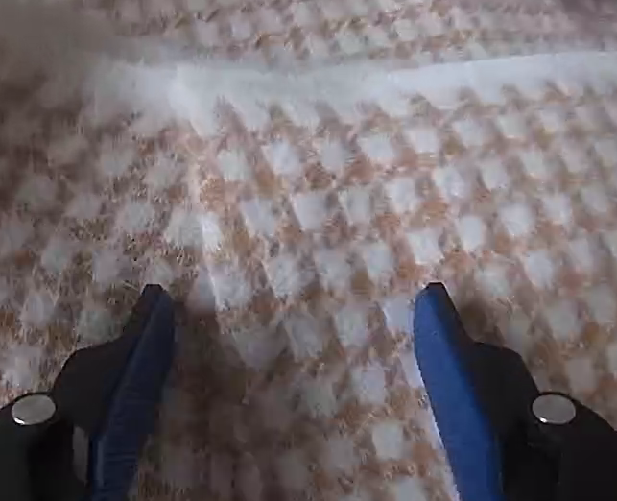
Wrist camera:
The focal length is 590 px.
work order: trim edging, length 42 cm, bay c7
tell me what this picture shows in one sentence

an open gripper with blue-lined jaws is over a fuzzy brownish-orange and white checked fabric.

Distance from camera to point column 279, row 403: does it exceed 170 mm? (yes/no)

no

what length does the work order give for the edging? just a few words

42 cm

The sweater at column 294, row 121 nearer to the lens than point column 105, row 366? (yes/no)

no

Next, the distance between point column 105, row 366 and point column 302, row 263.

49 mm

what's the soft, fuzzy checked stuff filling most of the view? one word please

fabric

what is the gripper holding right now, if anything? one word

nothing

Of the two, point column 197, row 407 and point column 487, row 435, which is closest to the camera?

point column 487, row 435

